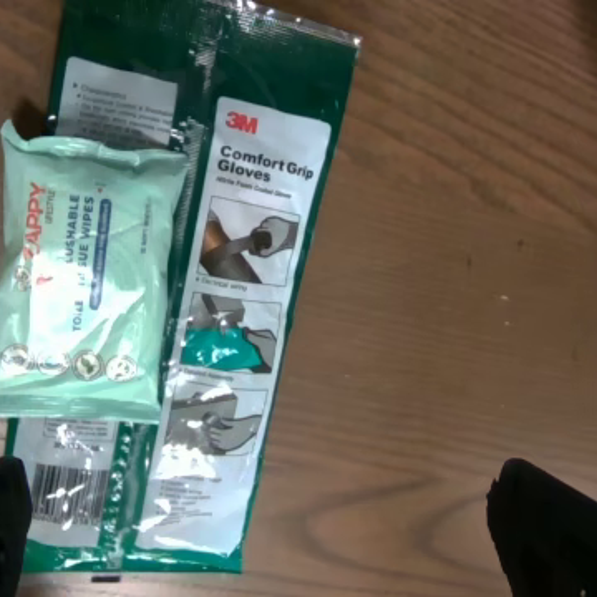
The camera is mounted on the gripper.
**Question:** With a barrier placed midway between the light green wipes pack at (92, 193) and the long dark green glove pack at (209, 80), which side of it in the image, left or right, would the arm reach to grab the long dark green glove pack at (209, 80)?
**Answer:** right

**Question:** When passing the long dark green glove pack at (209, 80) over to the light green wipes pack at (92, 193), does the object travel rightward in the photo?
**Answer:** no

